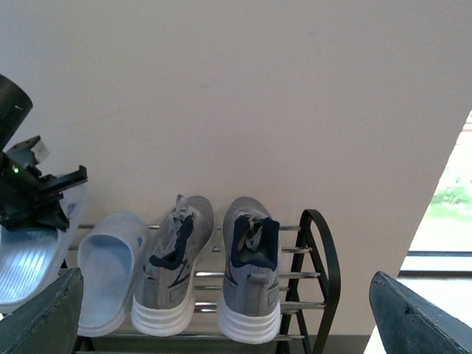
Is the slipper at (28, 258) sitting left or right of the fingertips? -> left
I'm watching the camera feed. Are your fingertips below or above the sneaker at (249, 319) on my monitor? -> above
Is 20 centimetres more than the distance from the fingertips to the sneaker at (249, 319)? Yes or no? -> no
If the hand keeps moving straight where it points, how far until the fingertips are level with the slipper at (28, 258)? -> 0.262 metres
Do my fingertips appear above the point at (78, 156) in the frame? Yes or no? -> no
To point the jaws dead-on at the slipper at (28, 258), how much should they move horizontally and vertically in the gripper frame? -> 0.223 metres left, 0.208 metres down
